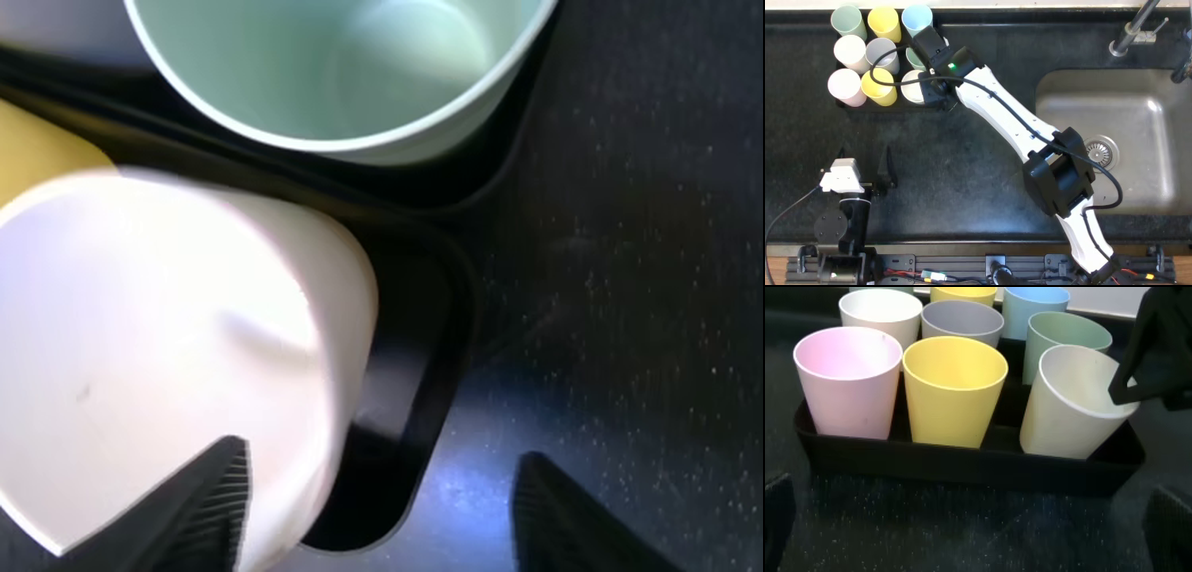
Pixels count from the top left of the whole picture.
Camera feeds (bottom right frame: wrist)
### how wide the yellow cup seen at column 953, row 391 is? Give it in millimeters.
65

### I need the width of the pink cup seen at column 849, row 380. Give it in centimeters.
6.4

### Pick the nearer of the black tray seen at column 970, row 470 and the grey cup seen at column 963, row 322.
black tray

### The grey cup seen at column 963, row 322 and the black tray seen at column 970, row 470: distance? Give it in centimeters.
15.2

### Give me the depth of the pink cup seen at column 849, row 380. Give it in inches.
9.2

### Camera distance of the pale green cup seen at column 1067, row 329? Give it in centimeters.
36.2

